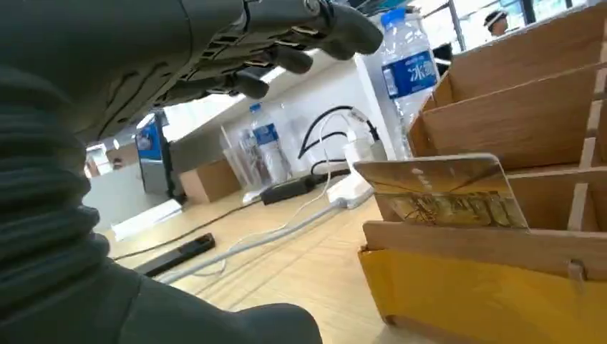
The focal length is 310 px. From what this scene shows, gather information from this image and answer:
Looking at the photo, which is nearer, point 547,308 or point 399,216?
point 547,308

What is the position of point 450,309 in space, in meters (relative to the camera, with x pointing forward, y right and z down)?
(0.139, 0.067, 0.062)

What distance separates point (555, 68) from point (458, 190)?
0.151 m

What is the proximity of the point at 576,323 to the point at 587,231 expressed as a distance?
0.031 meters

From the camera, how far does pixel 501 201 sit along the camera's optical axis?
10.5 centimetres

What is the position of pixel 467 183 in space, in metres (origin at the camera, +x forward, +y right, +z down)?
(0.105, 0.056, 0.004)

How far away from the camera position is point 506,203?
10.5 cm

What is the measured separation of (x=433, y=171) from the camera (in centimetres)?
10.9

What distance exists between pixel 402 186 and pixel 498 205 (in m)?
0.034

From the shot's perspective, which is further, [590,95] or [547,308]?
[590,95]

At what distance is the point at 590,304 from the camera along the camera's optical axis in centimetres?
10.0

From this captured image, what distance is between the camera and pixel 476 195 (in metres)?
0.109

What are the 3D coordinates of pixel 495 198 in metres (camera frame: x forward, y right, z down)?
(0.105, 0.066, 0.008)

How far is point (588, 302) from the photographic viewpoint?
0.100 metres

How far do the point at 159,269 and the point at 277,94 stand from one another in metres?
0.503

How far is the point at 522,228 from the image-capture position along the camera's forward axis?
0.110 metres

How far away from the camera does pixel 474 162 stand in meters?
0.095

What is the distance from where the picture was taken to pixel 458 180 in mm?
106

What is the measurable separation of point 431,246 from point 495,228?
0.029 m
